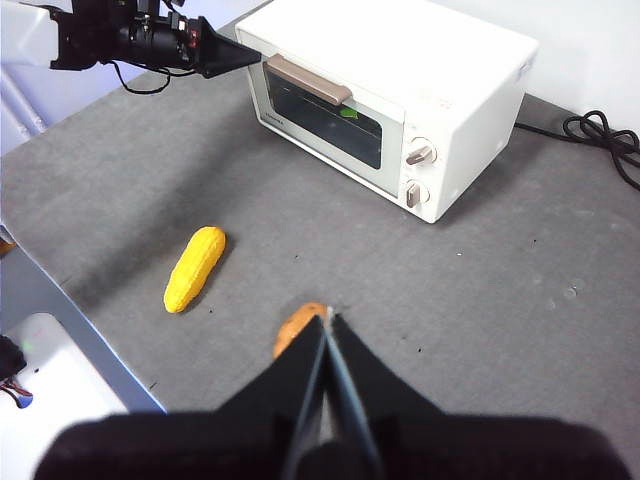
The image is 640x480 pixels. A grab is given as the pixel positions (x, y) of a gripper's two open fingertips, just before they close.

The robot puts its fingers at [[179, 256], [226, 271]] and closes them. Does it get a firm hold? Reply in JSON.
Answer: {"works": true}

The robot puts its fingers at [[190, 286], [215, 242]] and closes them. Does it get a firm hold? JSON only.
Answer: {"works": false, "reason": "too_narrow"}

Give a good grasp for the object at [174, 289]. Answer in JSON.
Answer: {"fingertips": [[174, 264], [223, 277]]}

